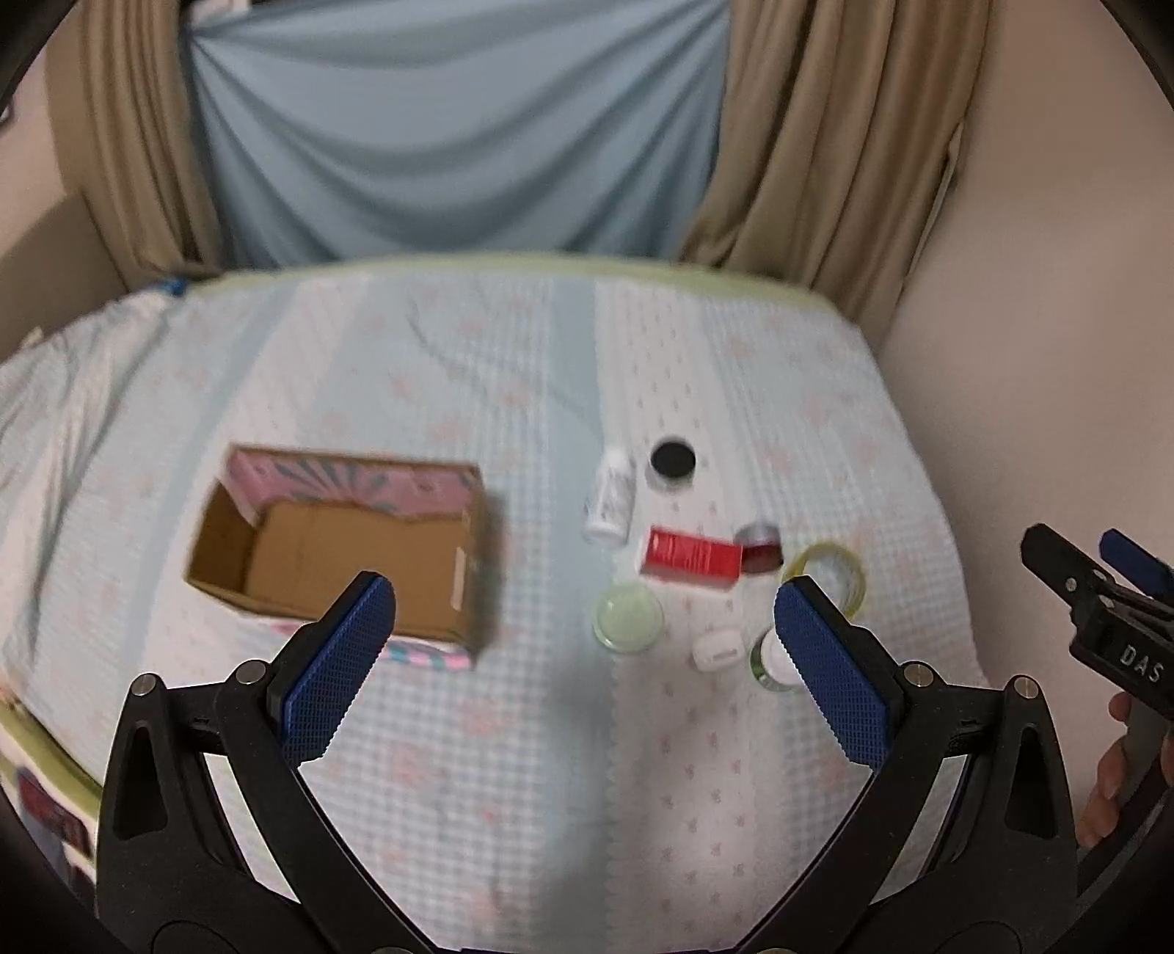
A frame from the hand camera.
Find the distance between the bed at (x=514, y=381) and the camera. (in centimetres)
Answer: 64.2 centimetres
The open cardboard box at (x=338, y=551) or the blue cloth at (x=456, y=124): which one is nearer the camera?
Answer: The open cardboard box
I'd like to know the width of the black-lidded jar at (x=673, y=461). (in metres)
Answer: 0.057 metres
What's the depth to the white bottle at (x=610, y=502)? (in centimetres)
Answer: 49.1 centimetres
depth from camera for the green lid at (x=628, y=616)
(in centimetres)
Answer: 44.8 centimetres
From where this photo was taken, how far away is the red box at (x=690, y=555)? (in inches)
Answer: 17.9 inches
